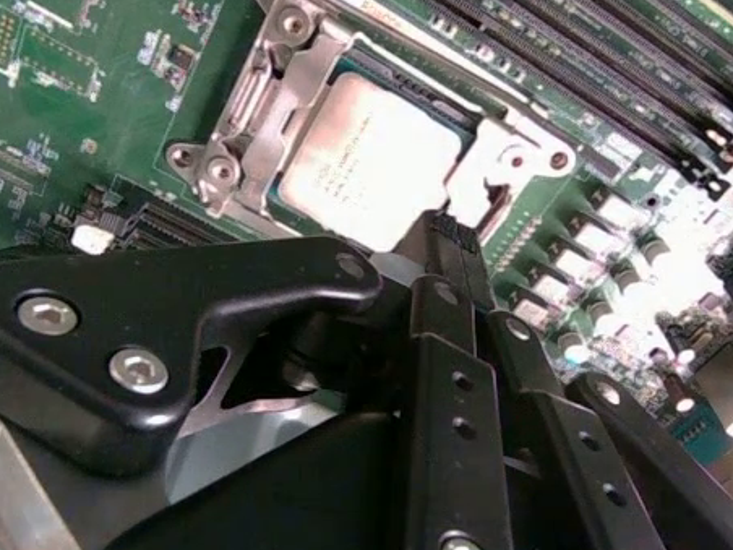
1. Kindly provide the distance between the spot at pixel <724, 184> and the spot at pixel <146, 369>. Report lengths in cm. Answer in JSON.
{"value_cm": 15.6}
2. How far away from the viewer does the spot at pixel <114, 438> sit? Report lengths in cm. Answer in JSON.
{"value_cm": 6.9}
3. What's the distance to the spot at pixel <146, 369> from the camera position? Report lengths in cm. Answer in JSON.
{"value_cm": 7.5}
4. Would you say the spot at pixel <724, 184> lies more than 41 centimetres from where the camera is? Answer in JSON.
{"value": false}
